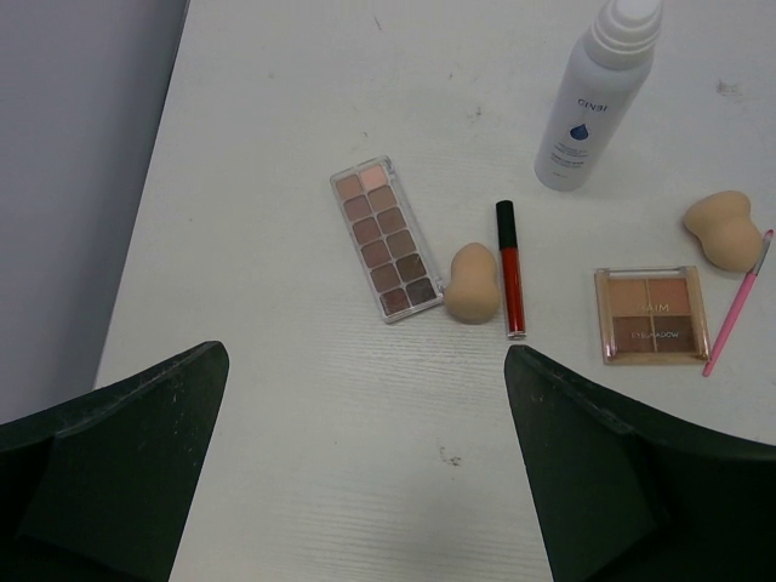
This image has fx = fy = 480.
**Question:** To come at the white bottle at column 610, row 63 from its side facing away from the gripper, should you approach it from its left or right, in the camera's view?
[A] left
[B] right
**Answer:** B

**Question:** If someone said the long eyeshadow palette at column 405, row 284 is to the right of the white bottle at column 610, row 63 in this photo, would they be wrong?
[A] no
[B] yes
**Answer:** B

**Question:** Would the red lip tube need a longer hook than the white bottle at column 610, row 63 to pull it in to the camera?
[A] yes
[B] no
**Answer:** A

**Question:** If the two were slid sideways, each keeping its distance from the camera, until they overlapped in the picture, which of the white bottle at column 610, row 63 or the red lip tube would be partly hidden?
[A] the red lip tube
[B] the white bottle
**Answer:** A

